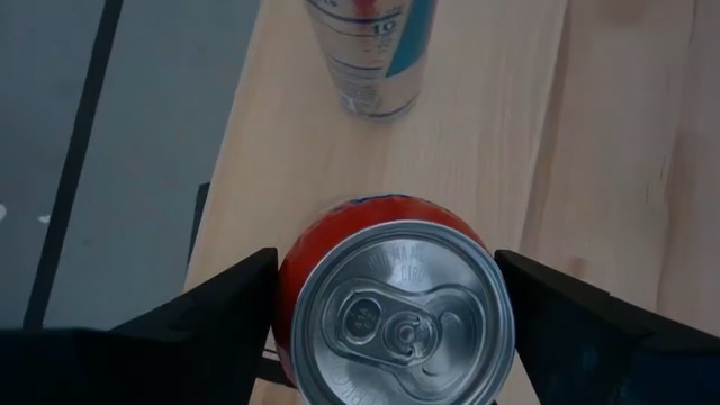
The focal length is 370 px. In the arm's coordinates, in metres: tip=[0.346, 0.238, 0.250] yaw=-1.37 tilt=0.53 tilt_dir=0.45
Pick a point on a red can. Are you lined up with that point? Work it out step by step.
Red can: pixel (393, 326)
Going straight down, the gripper lands at: (396, 269)
Error right in the image ≈ 0.000 m
Error up in the image ≈ -0.013 m
Image right, in the arm's axes = (cos(yaw), sin(yaw)) = (cos(-1.37), sin(-1.37)) = (0.199, -0.980)
Image up, in the arm's axes = (-sin(yaw), cos(yaw)) = (0.980, 0.199)
Move = error right * image right + error up * image up = 0.000 * (0.199, -0.980) + (-0.013) * (0.980, 0.199) = (-0.013, -0.003) m
Target = tip + move = (0.346, 0.238) + (-0.013, -0.003) = (0.333, 0.235) m
Length of the move = sqrt((-0.013)^2 + (-0.003)^2) = 0.013 m
Lined up (within 0.02 m)? 0.013 < 0.02, so yes
